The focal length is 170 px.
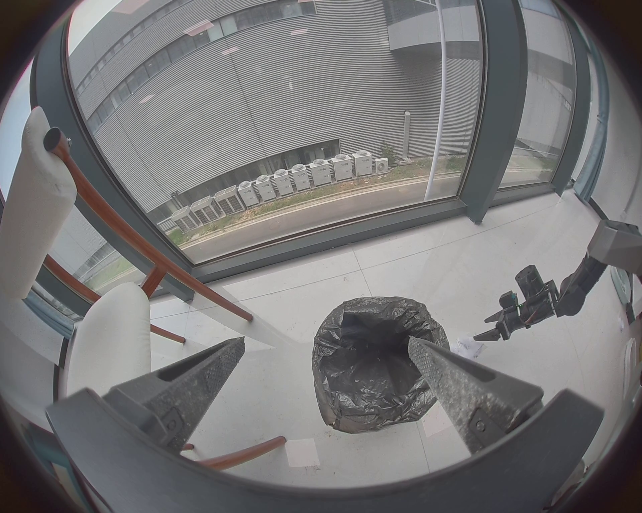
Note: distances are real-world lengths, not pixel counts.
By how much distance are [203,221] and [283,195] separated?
33.5 cm

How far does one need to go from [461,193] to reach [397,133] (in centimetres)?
51.6

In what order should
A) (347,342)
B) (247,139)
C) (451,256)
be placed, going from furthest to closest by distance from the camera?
(451,256) > (247,139) > (347,342)

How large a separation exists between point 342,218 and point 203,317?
0.739 meters

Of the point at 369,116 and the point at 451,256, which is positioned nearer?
the point at 369,116

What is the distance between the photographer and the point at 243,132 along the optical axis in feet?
1.359

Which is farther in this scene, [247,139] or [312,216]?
[312,216]

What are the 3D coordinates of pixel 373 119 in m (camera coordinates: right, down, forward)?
(0.168, -0.436, 0.445)

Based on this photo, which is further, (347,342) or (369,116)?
(369,116)

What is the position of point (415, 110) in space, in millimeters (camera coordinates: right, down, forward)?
(318, -493, 425)

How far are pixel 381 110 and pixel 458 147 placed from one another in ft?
1.345

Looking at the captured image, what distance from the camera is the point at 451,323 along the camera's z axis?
18.11 inches

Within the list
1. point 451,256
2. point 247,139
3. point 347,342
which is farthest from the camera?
point 451,256

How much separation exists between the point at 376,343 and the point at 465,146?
86.0 cm

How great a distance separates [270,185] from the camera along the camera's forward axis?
563mm

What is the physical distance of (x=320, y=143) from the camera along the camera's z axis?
0.487m

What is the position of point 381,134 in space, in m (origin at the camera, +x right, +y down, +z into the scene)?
(0.203, -0.409, 0.488)

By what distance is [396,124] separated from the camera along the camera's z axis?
1.521 feet

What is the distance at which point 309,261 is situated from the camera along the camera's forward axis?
72.0 cm

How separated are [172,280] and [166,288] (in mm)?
57

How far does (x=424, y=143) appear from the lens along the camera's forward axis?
521mm

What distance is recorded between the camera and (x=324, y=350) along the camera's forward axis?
29.2 centimetres

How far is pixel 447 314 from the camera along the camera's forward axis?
0.482m
